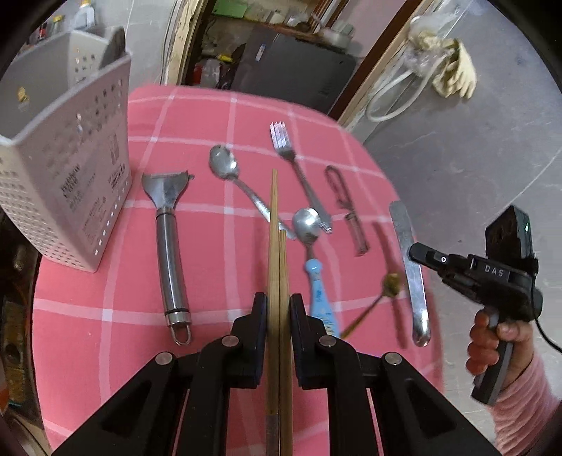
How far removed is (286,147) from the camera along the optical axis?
0.289 metres

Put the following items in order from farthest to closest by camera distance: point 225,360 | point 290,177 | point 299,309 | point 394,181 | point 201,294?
point 394,181 → point 290,177 → point 201,294 → point 299,309 → point 225,360

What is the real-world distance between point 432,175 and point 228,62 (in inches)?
62.65

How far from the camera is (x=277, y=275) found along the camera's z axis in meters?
0.124

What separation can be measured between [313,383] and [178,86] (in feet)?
1.470

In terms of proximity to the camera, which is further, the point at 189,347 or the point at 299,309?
the point at 189,347

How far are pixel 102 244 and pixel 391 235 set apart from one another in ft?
1.079

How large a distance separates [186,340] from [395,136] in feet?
3.047

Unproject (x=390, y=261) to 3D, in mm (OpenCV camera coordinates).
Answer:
(141, 21, 246)

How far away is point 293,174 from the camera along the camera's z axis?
0.275 meters

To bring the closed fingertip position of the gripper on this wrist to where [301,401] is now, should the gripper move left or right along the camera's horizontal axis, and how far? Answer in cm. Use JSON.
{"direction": "right", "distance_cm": 1.9}

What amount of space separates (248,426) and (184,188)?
222 millimetres

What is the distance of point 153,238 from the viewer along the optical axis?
168 millimetres

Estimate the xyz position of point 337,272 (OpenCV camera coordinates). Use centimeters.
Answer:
(6.1, 2.8, 21.6)

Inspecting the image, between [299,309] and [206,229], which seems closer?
[299,309]

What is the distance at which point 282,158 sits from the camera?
28.2 cm

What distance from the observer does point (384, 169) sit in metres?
0.778

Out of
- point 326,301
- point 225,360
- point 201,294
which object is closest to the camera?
point 225,360

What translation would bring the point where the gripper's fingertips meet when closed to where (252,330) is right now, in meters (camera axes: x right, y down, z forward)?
(-0.011, 0.003, -0.040)

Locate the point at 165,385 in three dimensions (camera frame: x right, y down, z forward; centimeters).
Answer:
(-3.7, 4.7, 5.3)

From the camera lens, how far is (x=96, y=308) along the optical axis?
0.385 ft

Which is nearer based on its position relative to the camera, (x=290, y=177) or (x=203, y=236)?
(x=203, y=236)

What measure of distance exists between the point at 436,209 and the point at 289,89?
915mm

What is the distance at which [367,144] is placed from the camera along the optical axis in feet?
2.774

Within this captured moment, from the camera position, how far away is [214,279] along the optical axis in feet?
0.557

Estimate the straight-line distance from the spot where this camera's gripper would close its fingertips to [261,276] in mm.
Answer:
58

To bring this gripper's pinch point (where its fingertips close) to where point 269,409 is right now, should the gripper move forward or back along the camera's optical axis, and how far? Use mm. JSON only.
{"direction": "back", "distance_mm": 44}
